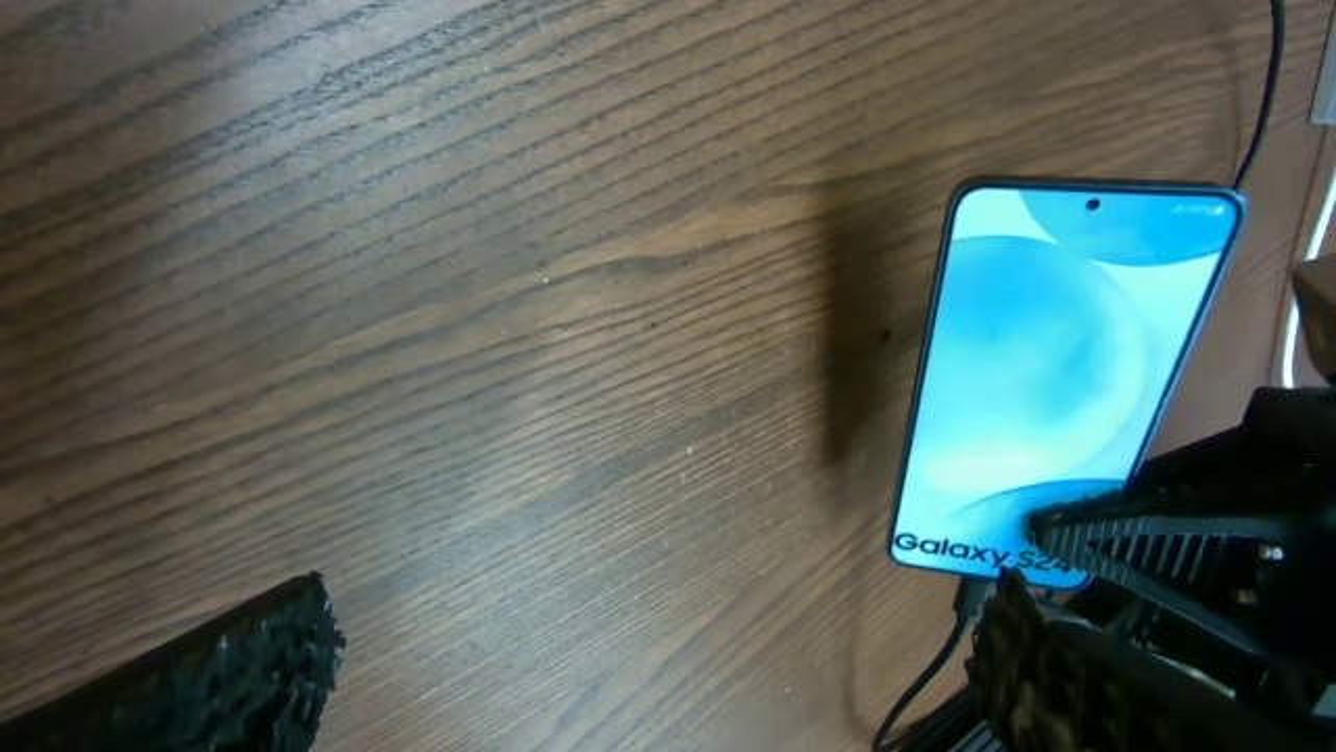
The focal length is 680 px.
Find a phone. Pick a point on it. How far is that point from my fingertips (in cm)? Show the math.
Where the fingertips would meet: pixel (663, 617), depth ≈ 9.5 cm
Phone: pixel (1082, 262), depth ≈ 19.7 cm
Ahead = object depth - fingertip depth = 19.7 - 9.5 = 10.2 cm
Right of the fingertips ≈ 12.1 cm
Down from the fingertips ≈ -6.7 cm
Straight-line distance = √(ahead² + right² + down²) = √(10.2² + 12.1² + (-6.7)²) = 17.2 cm
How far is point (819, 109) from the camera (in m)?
0.233
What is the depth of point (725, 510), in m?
0.271
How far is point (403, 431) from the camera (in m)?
0.192
